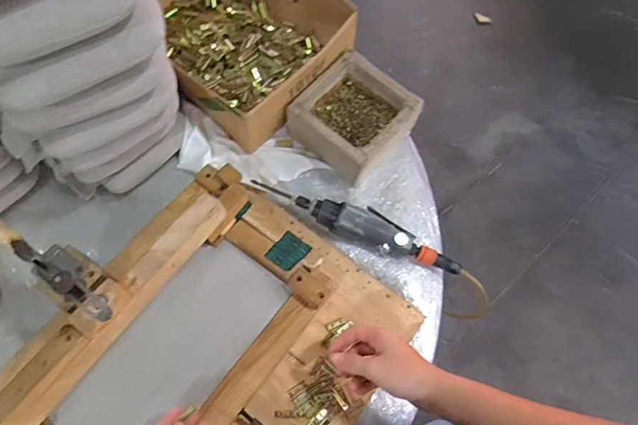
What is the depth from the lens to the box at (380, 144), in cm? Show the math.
Edge pixels: (386, 74), (318, 157)
Physical size across the view ~ 18.4 cm
Apparent size = sqrt((386 - 318)**2 + (157 - 74)**2) = 107 px
Focal length ~ 440 px
Depth = focal length * physical size / apparent size = 440 * 18.4 / 107 = 75.7 cm
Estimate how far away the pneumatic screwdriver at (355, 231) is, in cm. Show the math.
Edge pixels: (249, 182), (453, 260)
Physical size across the view ~ 35.5 cm
Apparent size = sqrt((453 - 249)**2 + (260 - 182)**2) = 218 px
Depth = focal length * physical size / apparent size = 440 * 35.5 / 218 = 71.7 cm
